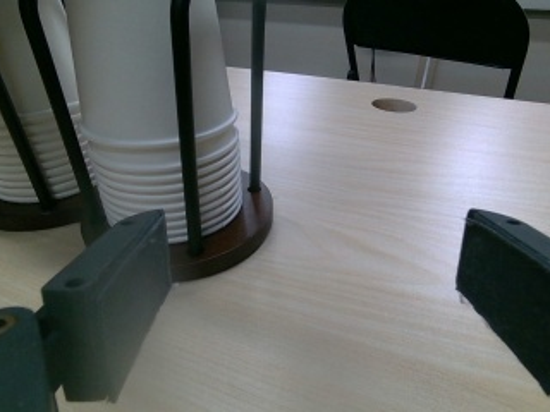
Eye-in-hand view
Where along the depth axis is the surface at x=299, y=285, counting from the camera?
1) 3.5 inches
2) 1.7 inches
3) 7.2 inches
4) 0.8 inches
3) 7.2 inches
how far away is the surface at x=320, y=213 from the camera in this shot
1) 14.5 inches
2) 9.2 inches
2) 9.2 inches
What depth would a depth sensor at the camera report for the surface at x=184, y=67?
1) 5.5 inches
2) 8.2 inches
1) 5.5 inches
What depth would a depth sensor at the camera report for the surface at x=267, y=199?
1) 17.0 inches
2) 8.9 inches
2) 8.9 inches
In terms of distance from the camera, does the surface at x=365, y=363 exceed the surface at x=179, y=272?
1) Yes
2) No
2) No
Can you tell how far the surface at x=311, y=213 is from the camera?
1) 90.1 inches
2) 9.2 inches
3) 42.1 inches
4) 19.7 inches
2) 9.2 inches
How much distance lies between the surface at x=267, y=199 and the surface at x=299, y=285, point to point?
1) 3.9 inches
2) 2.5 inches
2) 2.5 inches
